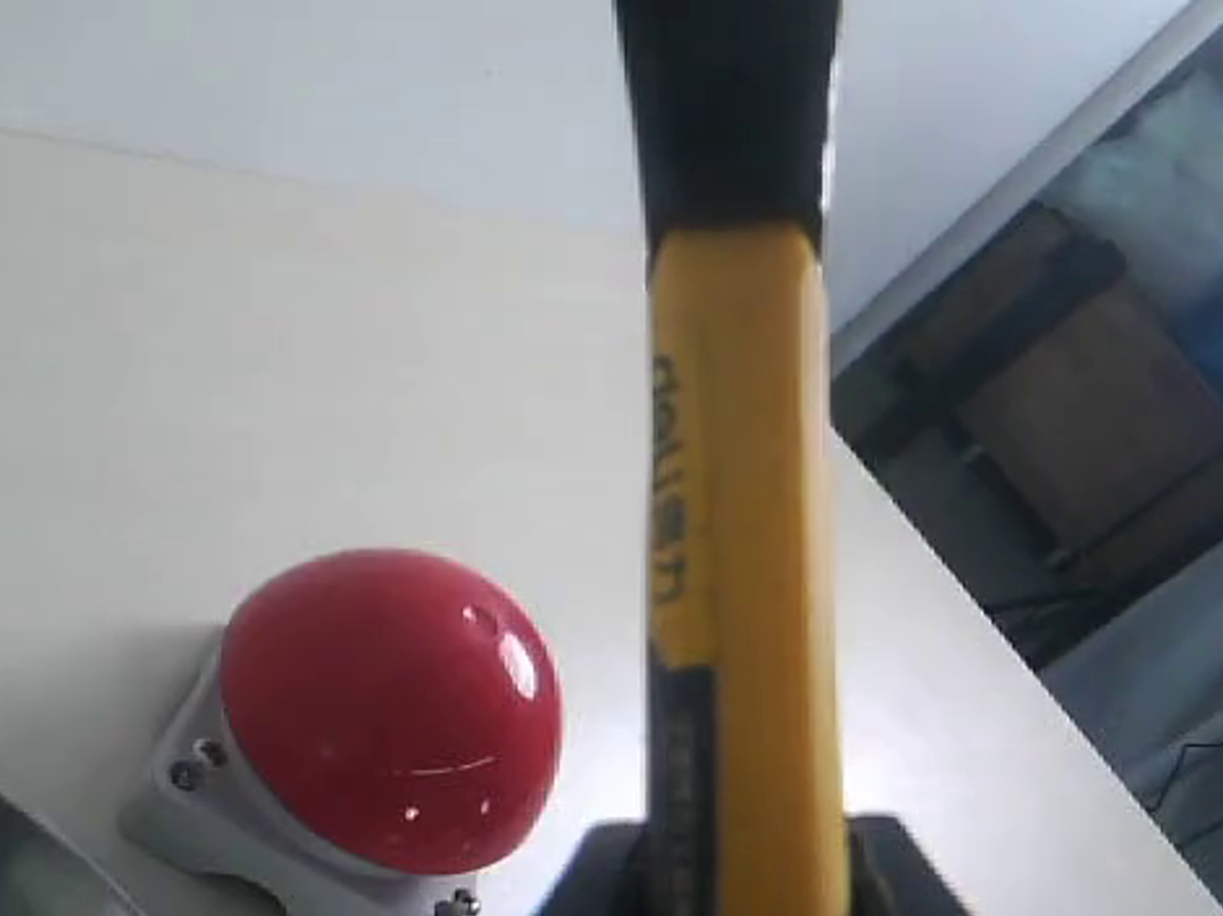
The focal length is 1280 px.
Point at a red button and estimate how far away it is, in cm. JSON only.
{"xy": [389, 711], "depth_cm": 28.5}
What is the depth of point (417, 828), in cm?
28.8
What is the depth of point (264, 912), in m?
0.303
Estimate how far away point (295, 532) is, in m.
0.404
